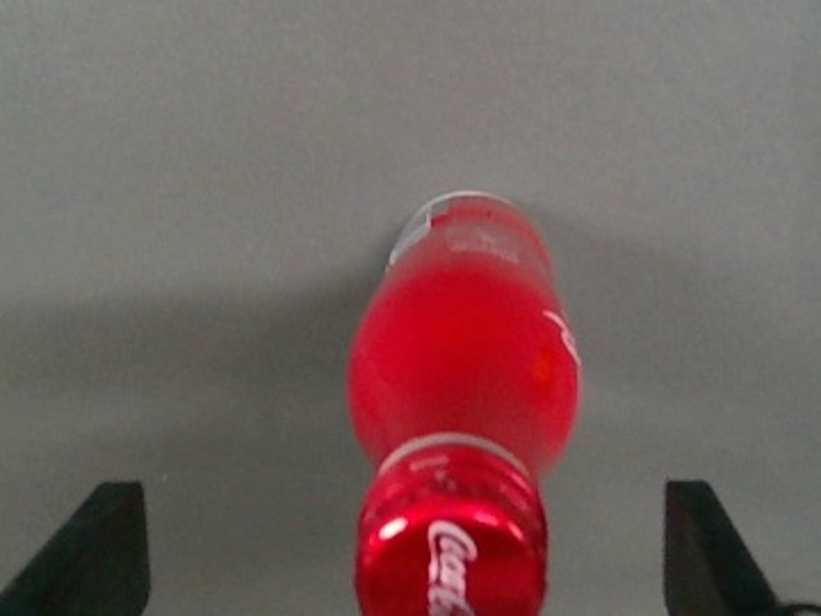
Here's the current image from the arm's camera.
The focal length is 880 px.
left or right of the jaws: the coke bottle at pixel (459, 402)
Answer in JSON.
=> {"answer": "right"}
